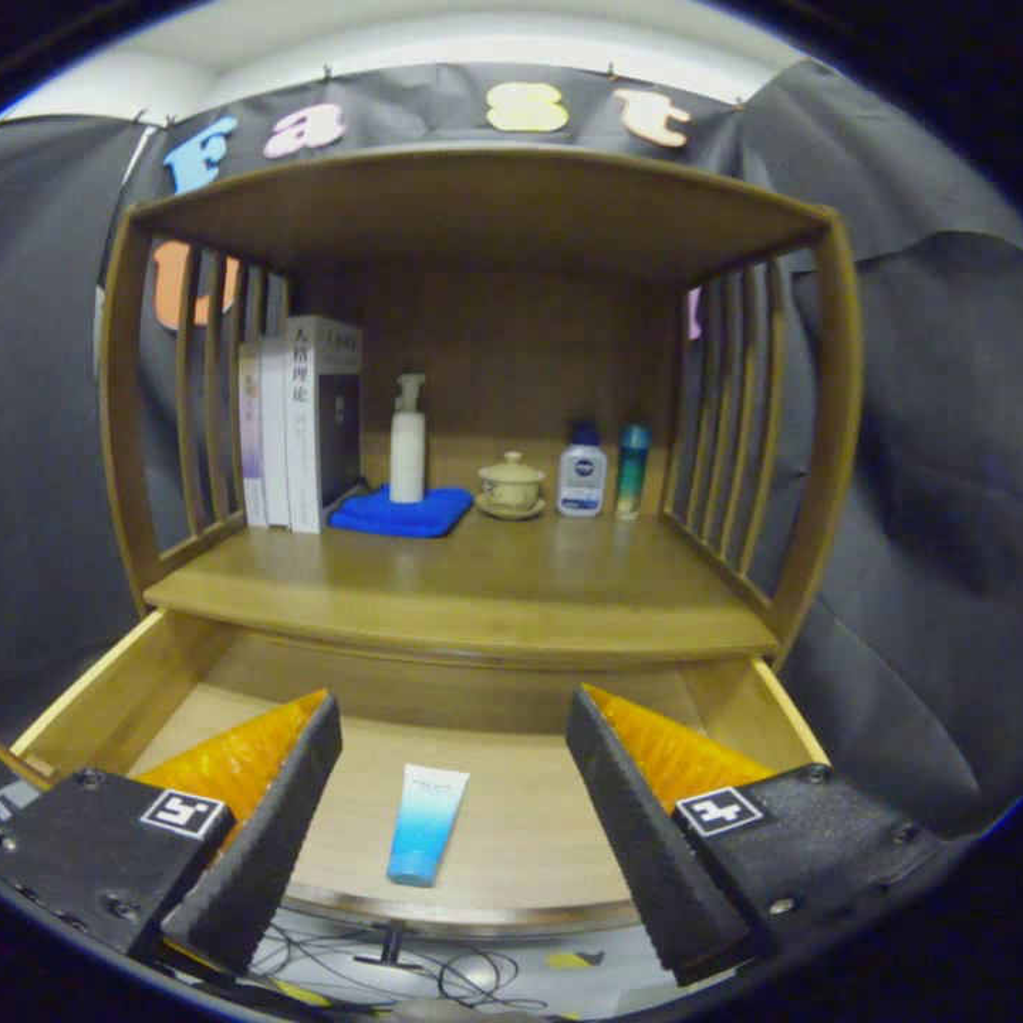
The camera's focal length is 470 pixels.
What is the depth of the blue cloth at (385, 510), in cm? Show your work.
True size ≈ 15.1 cm
Opposite edges: (336, 510), (464, 512)
Size in pixels = √((464 − 336)² + (512 − 510)²) = 128 px
Depth = focal length × true size ÷ size in pixels = 470 × 15.1 ÷ 128 = 55.4 cm
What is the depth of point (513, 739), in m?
0.35
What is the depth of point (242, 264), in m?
0.40
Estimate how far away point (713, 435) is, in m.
0.45
